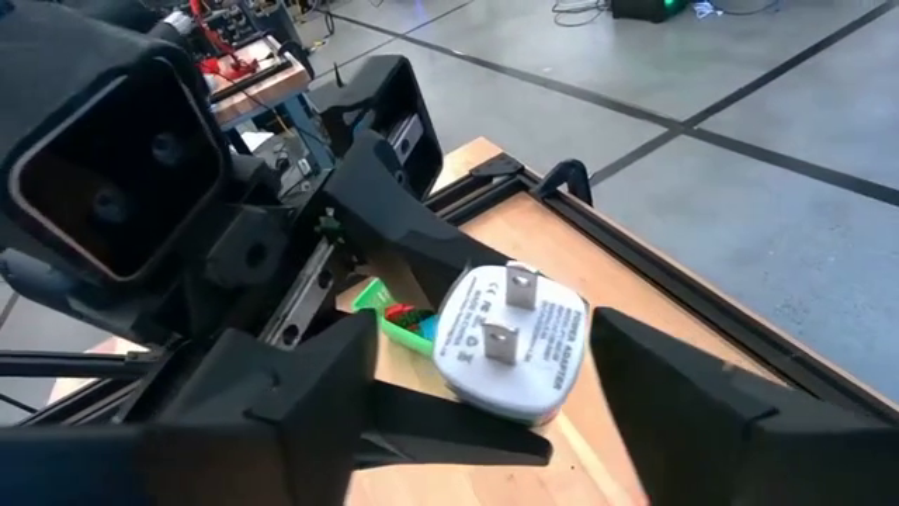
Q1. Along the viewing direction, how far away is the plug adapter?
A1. About 0.092 m.

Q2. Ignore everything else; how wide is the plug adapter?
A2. About 0.031 m.

